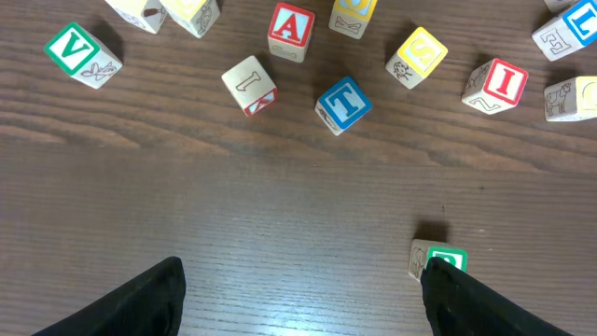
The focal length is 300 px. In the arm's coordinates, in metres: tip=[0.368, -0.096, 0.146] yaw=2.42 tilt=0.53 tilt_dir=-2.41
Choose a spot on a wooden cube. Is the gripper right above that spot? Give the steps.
Wooden cube: at (342, 106)
Where the gripper would land: (287, 222)
Gap right in the picture ≈ 0.039 m
Gap up in the picture ≈ 0.088 m
Picture right, in the arm's axes = (cos(yaw), sin(yaw)) = (cos(2.42), sin(2.42)) = (-0.751, 0.661)
Picture up, in the arm's axes = (-sin(yaw), cos(yaw)) = (-0.661, -0.751)
Move = gap right · picture right + gap up · picture up = 0.039 · (-0.751, 0.661) + 0.088 · (-0.661, -0.751) = (-0.087, -0.040) m
Target = tip + move = (0.368, -0.096) + (-0.087, -0.040) = (0.281, -0.136) m
Length of the move = √((-0.087)² + (-0.040)²) = 0.096 m
Lined up (within 0.02 m)? 0.096 ≥ 0.02, so no
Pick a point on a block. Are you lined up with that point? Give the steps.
Block: at (84, 57)
Where the gripper would land: (287, 222)
Gap right in the picture ≈ -0.148 m
Gap up in the picture ≈ 0.120 m
Picture right, in the arm's axes = (cos(yaw), sin(yaw)) = (cos(2.42), sin(2.42)) = (-0.751, 0.661)
Picture up, in the arm's axes = (-sin(yaw), cos(yaw)) = (-0.661, -0.751)
Move = gap right · picture right + gap up · picture up = -0.148 · (-0.751, 0.661) + 0.120 · (-0.661, -0.751) = (0.032, -0.188) m
Target = tip + move = (0.368, -0.096) + (0.032, -0.188) = (0.400, -0.284) m
Length of the move = √(0.032² + (-0.188)²) = 0.191 m
Lined up (within 0.02 m)? 0.191 ≥ 0.02, so no
